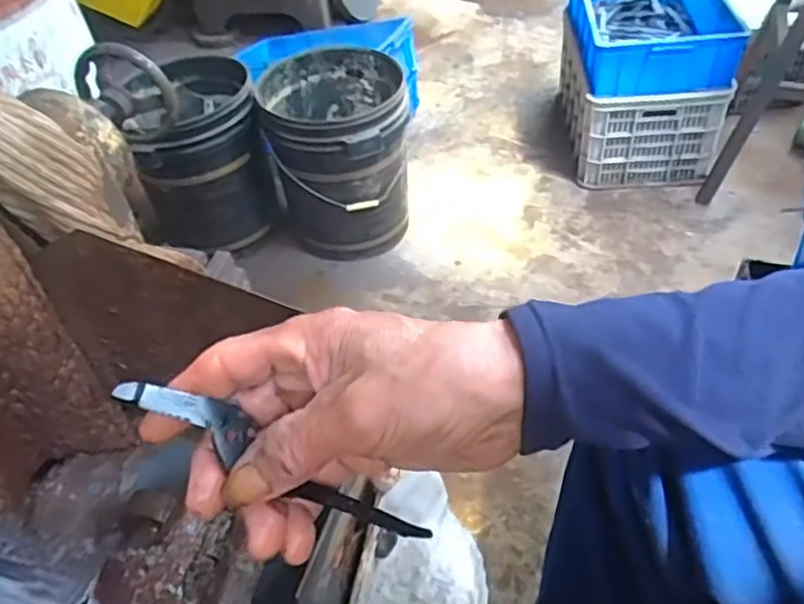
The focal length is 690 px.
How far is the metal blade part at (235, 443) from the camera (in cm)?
29.5
